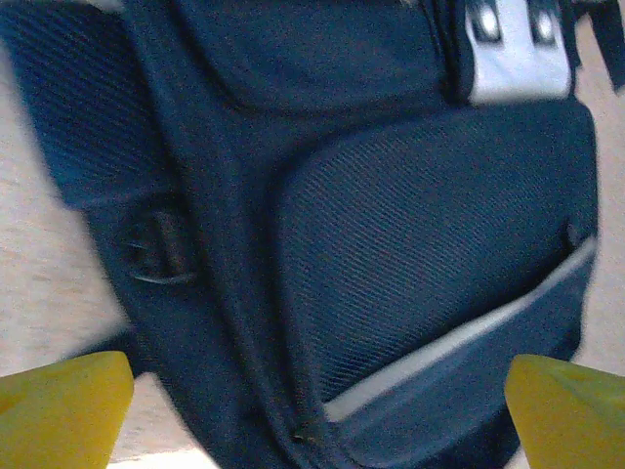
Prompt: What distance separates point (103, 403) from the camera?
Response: 8.3 cm

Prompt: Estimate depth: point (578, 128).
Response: 23.8 cm

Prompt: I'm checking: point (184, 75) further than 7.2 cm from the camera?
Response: Yes

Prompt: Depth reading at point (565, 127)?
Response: 23.2 cm

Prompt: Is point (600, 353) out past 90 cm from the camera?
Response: No

